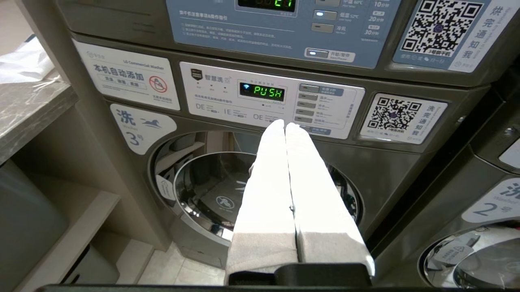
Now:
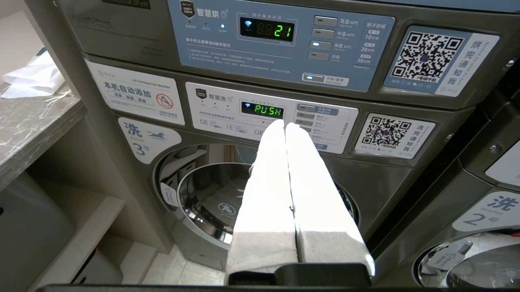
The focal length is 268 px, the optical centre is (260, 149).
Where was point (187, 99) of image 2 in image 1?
[182, 81]
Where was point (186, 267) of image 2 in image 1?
[184, 264]
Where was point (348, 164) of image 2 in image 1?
[353, 150]
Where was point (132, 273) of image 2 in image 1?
[128, 271]
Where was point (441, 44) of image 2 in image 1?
[457, 11]
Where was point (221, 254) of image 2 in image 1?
[220, 251]
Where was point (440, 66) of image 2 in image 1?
[455, 37]
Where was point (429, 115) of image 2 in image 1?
[440, 94]
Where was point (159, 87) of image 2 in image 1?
[151, 68]
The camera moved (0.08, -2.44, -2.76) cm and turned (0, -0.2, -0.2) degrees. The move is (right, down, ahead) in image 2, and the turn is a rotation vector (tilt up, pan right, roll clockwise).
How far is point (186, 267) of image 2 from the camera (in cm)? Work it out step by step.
Match in image 1: (184, 264)
Lens distortion: small
With the camera's turn undone = (184, 264) rotated by (0, 0.2, 0.2) degrees = (185, 264)
Parallax in y = 264 - 267 = -3 px, too small to triangulate
Estimated depth ≈ 115.3 cm
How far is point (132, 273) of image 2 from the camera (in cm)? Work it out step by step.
Match in image 1: (128, 271)
Lens distortion: small
With the camera's turn undone = (128, 271) rotated by (0, 0.2, 0.2) degrees = (129, 270)
Parallax in x = 129 - 132 = -3 px, too small to triangulate
Estimated depth ≈ 109.8 cm
